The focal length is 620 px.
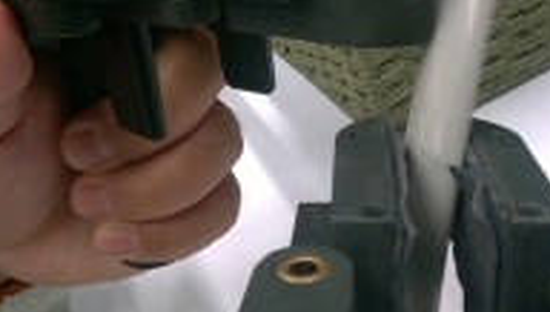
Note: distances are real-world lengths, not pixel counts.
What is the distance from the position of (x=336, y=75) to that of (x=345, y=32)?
0.249 m

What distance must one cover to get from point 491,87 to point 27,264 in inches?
9.01

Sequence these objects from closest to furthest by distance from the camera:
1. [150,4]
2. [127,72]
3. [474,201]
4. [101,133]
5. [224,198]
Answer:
[474,201] < [150,4] < [127,72] < [101,133] < [224,198]

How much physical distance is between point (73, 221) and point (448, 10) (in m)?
0.139

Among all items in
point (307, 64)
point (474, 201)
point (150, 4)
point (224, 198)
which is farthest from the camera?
point (307, 64)

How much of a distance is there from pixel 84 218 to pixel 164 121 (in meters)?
0.056

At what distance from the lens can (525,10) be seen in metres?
0.300

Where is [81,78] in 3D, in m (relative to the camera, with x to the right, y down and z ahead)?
(-0.048, -0.020, 0.165)

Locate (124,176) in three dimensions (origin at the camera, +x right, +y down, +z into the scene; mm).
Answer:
(-37, 5, 164)

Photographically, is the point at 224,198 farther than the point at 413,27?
Yes

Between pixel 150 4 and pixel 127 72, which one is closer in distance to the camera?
pixel 150 4

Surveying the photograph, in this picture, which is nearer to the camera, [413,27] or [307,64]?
[413,27]

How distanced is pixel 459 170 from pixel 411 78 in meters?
0.221

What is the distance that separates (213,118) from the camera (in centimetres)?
16.5

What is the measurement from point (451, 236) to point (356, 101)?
0.804ft

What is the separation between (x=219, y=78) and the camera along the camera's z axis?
0.159 metres

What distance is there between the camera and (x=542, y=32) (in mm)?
308

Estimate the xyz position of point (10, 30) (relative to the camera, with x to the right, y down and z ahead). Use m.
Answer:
(-0.053, -0.026, 0.134)

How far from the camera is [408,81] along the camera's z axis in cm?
29.8

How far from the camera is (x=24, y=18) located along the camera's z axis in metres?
0.136

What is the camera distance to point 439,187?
3.40 inches

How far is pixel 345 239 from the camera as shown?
7.3 centimetres

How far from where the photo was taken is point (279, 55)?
446 millimetres
